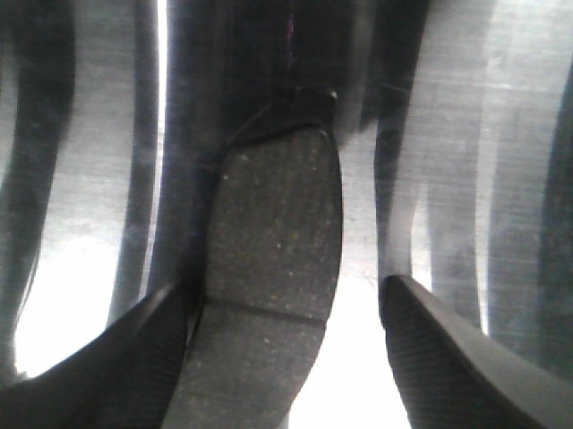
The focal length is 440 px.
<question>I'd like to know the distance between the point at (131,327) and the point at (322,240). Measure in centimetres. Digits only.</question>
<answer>5.0</answer>
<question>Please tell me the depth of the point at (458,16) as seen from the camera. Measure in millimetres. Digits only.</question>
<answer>114</answer>
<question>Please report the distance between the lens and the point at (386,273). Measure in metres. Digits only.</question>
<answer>0.137</answer>
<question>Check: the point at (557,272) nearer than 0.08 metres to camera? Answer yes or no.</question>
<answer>No.</answer>
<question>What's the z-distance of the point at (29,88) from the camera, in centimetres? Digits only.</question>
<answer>12.8</answer>
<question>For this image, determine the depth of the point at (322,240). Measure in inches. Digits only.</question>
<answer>4.5</answer>
